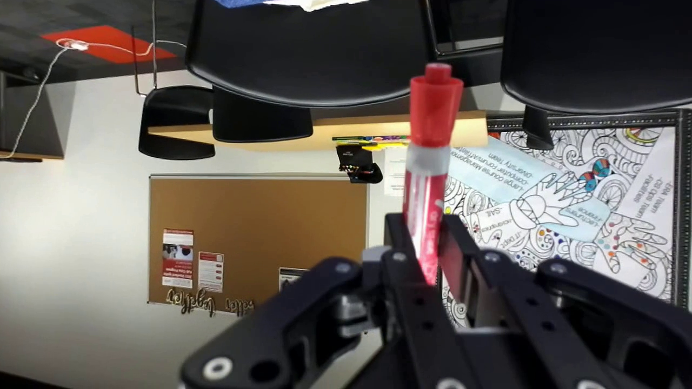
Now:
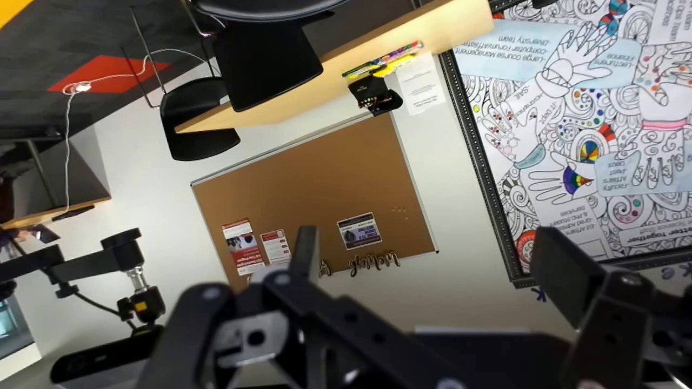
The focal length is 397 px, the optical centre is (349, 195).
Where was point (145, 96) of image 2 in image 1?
[136, 77]
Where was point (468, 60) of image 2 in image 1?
[455, 163]
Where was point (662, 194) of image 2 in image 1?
hidden
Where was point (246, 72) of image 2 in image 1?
[237, 107]
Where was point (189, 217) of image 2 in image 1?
[135, 208]
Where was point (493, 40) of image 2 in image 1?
[484, 154]
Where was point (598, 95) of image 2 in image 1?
[560, 240]
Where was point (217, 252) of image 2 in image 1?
[149, 252]
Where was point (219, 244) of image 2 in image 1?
[154, 246]
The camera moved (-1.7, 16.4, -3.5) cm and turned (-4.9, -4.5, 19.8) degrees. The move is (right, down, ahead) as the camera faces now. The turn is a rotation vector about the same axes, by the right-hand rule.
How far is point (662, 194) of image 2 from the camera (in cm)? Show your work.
In image 1: hidden, so can't triangulate
Depth by eye ~ 200.7 cm
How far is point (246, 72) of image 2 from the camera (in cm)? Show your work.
In image 1: (237, 107)
Lens distortion: small
Without the rotation = (237, 107) rotated by (4.9, 4.5, -19.8) degrees = (239, 112)
Shift in y = 112 - 72 = 40 px
Pixels from centre = 112 - 195 = -83 px
Depth = (focal length * move down - pixels from centre * move ahead) / shift = (397 * 16.4 - (-83) * (-3.5)) / 40 = (6510.8 - 290.5) / 40 = 6220.3 / 40 = 155.5 cm
